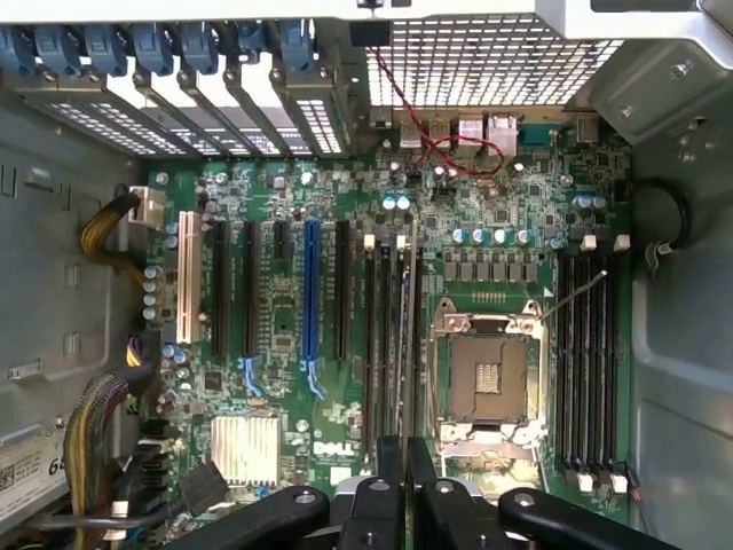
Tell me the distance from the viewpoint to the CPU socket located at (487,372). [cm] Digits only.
29.4

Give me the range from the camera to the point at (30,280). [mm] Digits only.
220

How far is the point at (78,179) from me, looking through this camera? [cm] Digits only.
25.2

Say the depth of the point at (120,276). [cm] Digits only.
29.1

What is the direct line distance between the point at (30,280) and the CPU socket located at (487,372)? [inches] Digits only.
10.3

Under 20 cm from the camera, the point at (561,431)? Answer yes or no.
No

